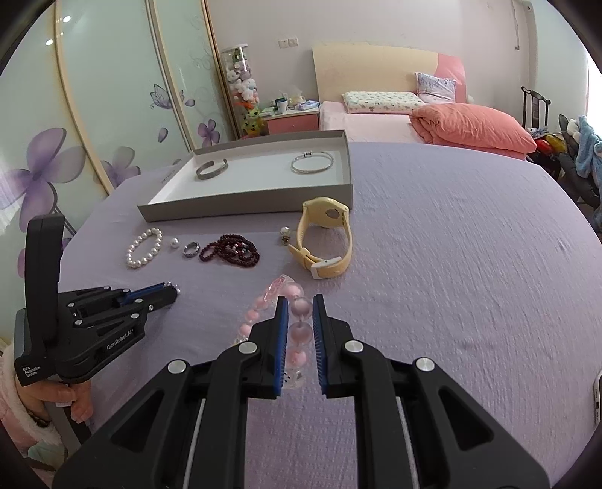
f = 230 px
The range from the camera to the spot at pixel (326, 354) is 8 cm.
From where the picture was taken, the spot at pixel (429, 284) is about 18 cm away.
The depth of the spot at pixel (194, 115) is 142 cm.
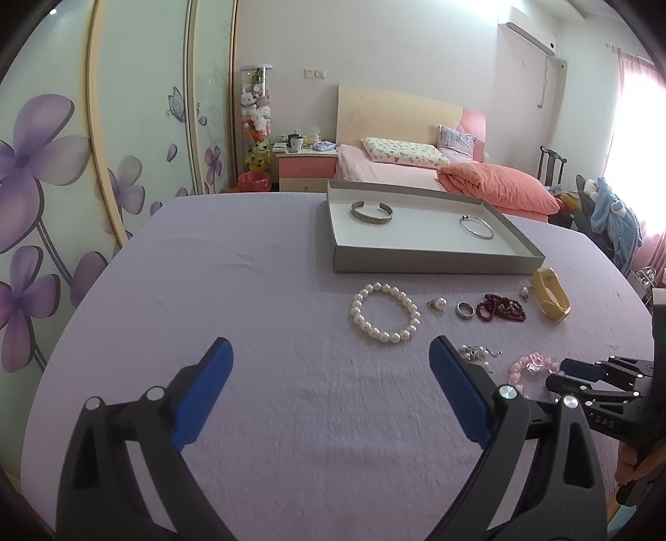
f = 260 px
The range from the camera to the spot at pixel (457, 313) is 25 cm.
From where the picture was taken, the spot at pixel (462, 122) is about 190 cm away.
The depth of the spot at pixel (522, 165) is 223 cm.
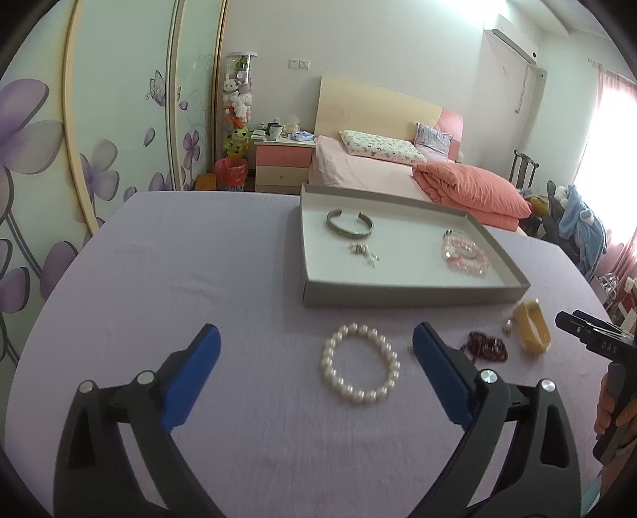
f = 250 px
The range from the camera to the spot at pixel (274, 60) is 150 cm.
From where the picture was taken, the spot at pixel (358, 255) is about 30 cm away.
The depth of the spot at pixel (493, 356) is 20 cm.
